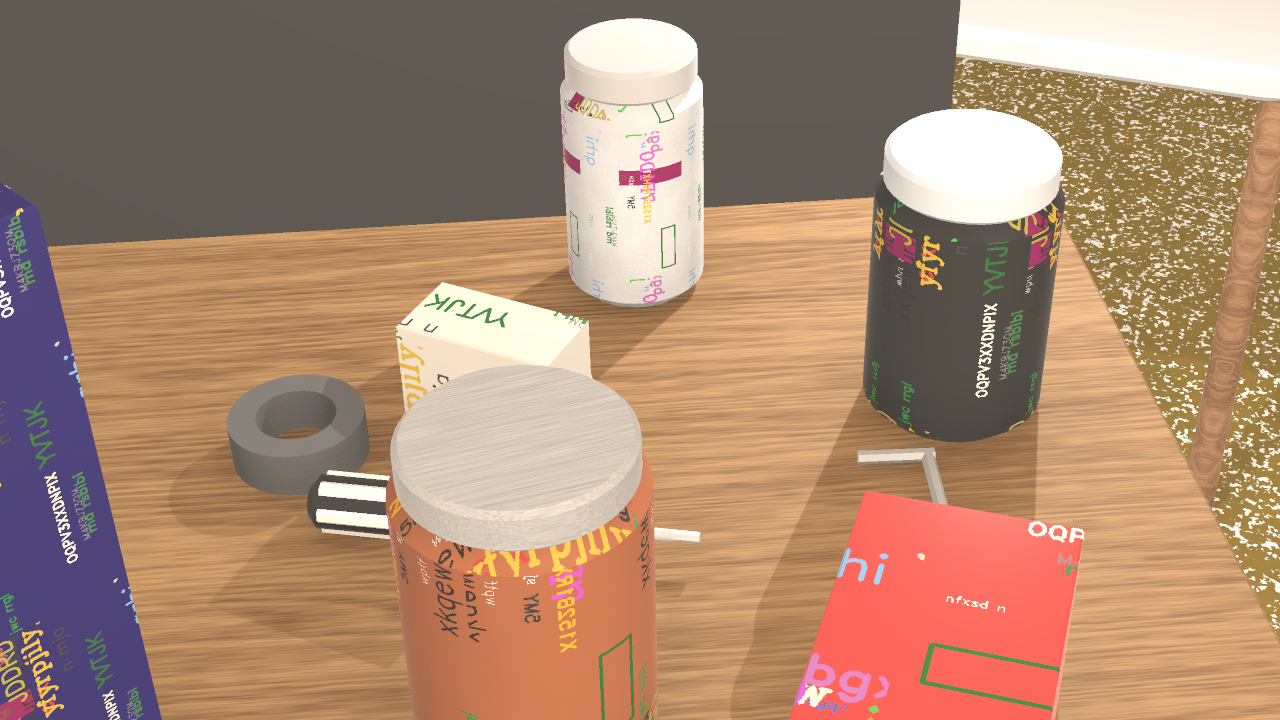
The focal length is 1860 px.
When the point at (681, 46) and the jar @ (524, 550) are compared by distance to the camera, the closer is the jar @ (524, 550).
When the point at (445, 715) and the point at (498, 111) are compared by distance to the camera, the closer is the point at (445, 715).
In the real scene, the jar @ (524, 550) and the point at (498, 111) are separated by 24.7 inches, point to point.
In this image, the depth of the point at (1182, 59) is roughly 58.1 inches.
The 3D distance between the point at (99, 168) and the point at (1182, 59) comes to 33.3 inches.
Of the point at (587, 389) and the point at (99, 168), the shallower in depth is the point at (587, 389).
